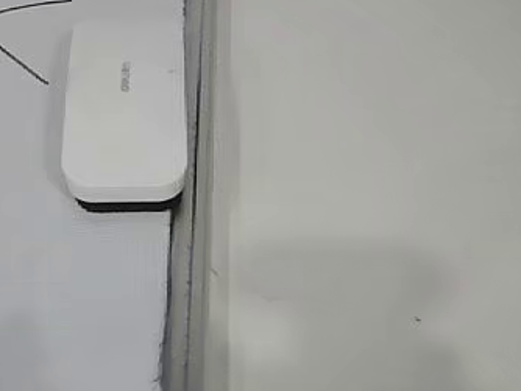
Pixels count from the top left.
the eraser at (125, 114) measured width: 6.1 centimetres.
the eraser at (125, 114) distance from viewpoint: 39.6 centimetres.
